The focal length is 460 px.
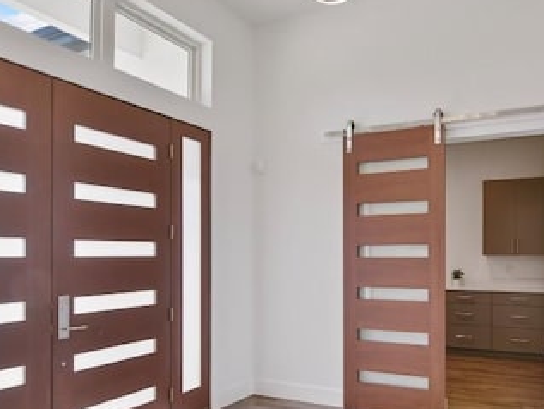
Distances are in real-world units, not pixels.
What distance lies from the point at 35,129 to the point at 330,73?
8.25ft

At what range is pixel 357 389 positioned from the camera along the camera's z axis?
154 inches

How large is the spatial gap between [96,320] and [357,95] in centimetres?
284

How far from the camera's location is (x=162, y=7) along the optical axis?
403cm

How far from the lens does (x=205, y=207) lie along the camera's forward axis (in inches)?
168

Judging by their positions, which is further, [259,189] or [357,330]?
[259,189]

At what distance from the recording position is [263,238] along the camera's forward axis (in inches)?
186

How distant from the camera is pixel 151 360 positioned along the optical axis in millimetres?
3646

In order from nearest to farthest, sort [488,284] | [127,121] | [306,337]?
1. [127,121]
2. [306,337]
3. [488,284]

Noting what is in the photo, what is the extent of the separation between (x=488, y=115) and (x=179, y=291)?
2.91m

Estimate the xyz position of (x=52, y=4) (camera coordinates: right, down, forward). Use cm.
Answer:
(-136, -125, 346)

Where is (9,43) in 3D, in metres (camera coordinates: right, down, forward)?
(-1.43, -0.87, 3.06)

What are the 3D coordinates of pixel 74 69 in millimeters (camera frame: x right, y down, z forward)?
(-1214, -833, 3369)

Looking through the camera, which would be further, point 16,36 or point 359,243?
point 359,243

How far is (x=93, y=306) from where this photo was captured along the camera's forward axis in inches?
130

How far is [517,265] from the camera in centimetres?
580

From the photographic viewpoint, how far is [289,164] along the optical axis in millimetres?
4625

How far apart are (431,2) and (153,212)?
2898 mm

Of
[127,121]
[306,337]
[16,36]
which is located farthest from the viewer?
[306,337]

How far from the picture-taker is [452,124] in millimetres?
3715

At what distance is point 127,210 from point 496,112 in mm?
2912

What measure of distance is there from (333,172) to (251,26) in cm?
179
